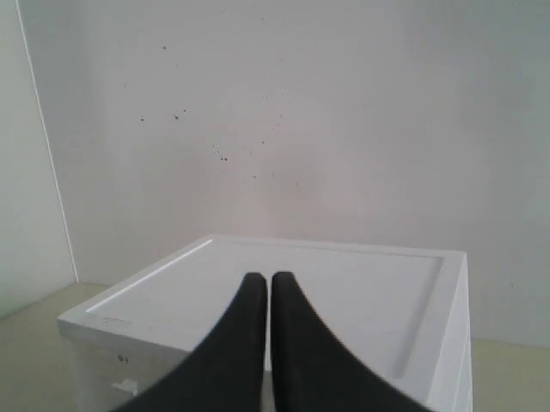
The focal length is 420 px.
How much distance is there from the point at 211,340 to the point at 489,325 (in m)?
0.718

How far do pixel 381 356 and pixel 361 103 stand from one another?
0.462 m

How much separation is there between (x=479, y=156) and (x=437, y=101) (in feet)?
0.330

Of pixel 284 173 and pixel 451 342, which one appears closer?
pixel 451 342

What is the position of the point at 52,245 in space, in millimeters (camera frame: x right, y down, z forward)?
(-550, 145, 1065)

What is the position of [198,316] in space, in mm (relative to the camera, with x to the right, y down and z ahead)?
(-70, 121, 399)

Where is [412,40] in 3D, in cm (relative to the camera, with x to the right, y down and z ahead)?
(20.5, -21.8, 63.1)

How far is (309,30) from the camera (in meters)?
0.696

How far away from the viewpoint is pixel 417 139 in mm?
659

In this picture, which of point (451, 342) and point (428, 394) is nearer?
point (428, 394)

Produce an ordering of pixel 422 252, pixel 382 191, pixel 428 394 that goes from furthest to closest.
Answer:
pixel 382 191
pixel 422 252
pixel 428 394

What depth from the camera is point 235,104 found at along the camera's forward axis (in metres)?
0.786

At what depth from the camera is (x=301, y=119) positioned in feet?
2.415

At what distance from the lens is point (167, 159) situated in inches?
34.92

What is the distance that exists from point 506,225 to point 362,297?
0.355 metres

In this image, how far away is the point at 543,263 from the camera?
0.621m

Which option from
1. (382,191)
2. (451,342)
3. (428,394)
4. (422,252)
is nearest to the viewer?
(428,394)

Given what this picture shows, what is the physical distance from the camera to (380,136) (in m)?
0.682

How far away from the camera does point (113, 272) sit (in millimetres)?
1042

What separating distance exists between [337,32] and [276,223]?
13.96 inches

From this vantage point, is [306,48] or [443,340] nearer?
[443,340]

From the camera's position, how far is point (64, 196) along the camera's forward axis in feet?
3.471

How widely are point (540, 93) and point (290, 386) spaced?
25.23 inches
